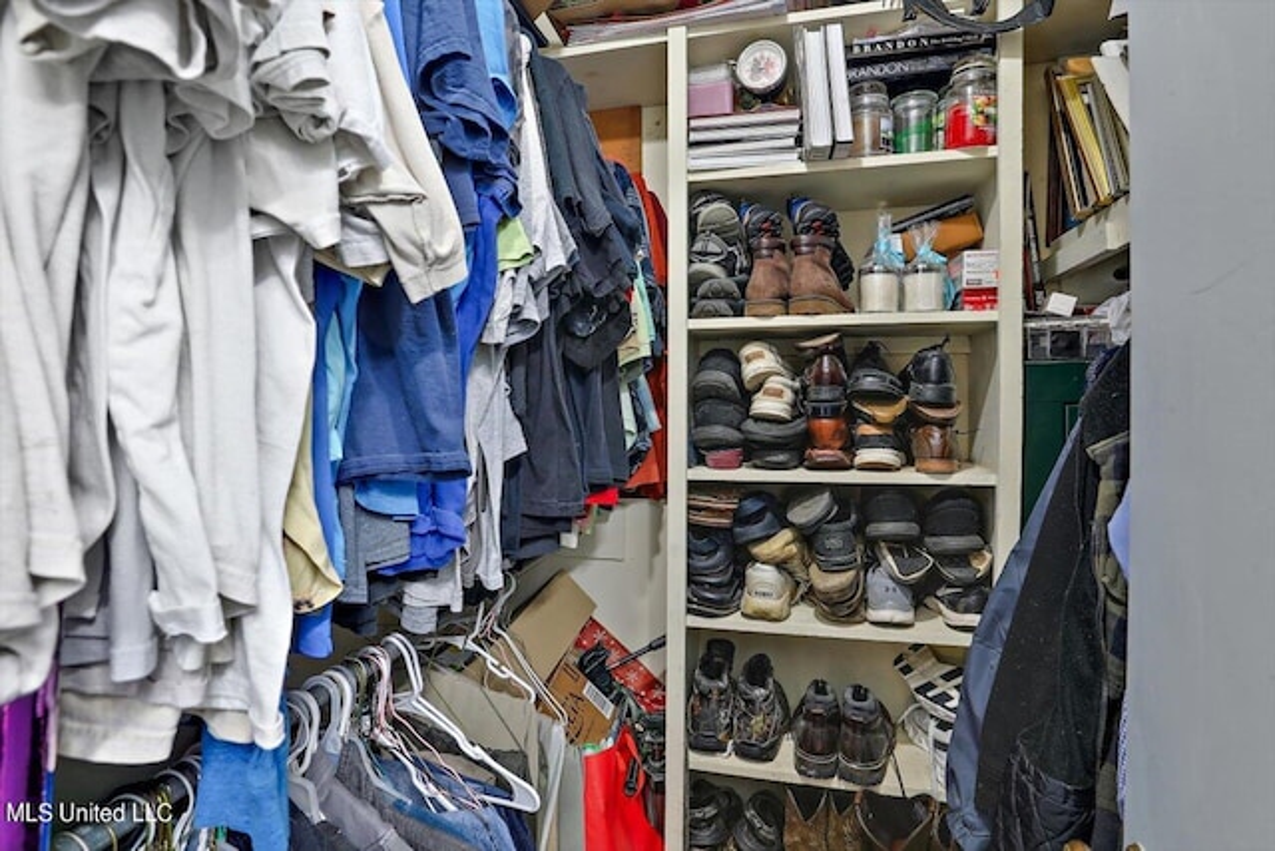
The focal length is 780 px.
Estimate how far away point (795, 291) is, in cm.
138.8
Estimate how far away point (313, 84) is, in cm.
62.2
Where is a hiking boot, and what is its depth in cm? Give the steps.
Location: (819, 240)
Endpoints: (805, 198), (835, 311)
Size in pixels = sqrt((835 - 805)^2 + (311 - 198)^2) = 117 px
Real size: about 21.8 cm
Depth = focal length * real size / size in pixels = 780 * 21.8 / 117 = 145.3 cm
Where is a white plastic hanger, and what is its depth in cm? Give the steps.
Location: (457, 734)
Endpoints: (385, 638), (528, 812)
Size in pixels = sqrt((528 - 385)^2 + (812 - 638)^2) = 225 px
Real size: about 30.2 cm
Depth = focal length * real size / size in pixels = 780 * 30.2 / 225 = 104.7 cm
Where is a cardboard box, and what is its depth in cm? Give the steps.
Location: (542, 630)
Endpoints: (487, 684), (582, 590)
Size in pixels = sqrt((582 - 487)^2 + (684 - 590)^2) = 134 px
Real size: about 27.6 cm
Depth = focal length * real size / size in pixels = 780 * 27.6 / 134 = 160.7 cm
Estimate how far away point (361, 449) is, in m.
0.81
